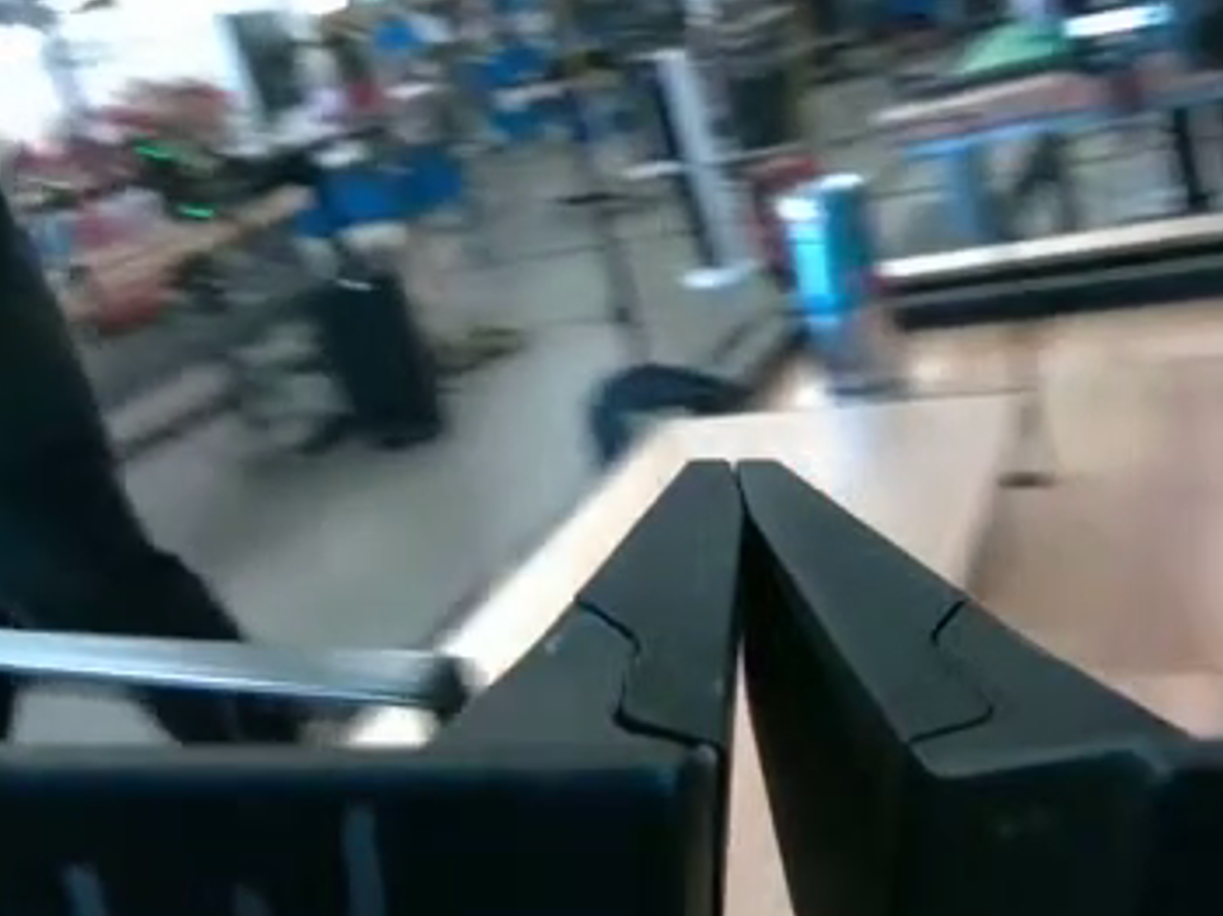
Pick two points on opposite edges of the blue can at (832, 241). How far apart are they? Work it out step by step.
True span ≈ 7.7 cm
Edge pixels: (818, 182), (849, 311)
Apparent span = sqrt((849 - 818)^2 + (311 - 182)^2) = 133 px
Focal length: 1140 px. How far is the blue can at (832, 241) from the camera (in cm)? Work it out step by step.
Distance = focal length * true span / apparent span = 1140 * 7.7 / 133 = 66.0 cm
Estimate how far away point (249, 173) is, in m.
4.081
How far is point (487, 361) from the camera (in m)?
4.486
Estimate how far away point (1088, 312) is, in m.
0.725
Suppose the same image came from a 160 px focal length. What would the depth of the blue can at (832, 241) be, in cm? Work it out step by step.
Distance = focal length * true span / apparent span = 160 * 7.7 / 133 = 9.3 cm
